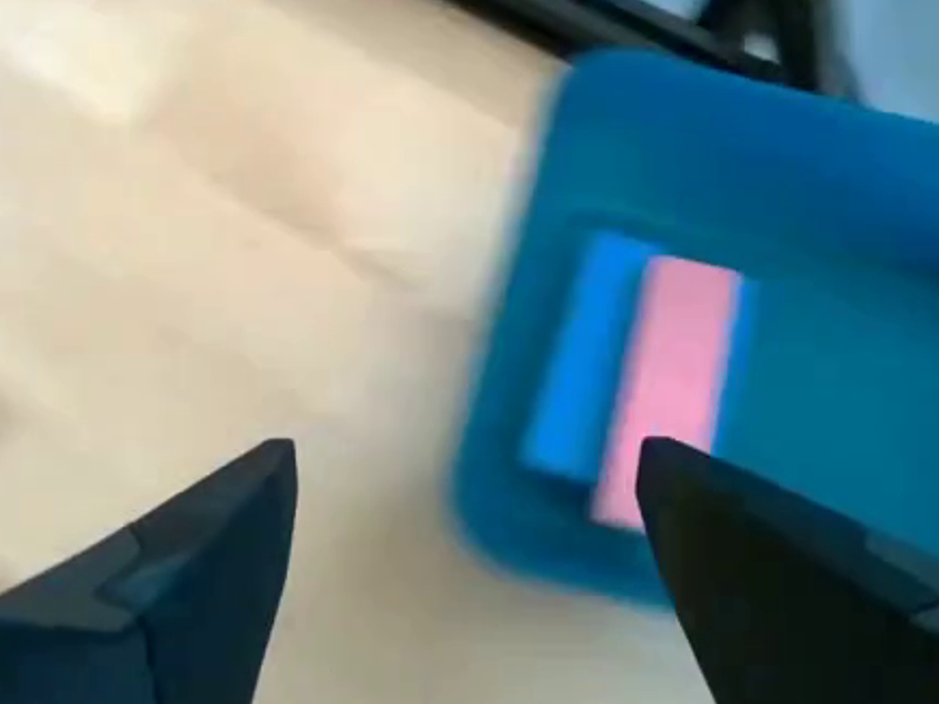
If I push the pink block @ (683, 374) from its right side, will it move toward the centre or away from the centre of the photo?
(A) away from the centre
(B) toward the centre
(B)
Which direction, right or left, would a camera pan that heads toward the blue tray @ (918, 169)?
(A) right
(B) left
(A)
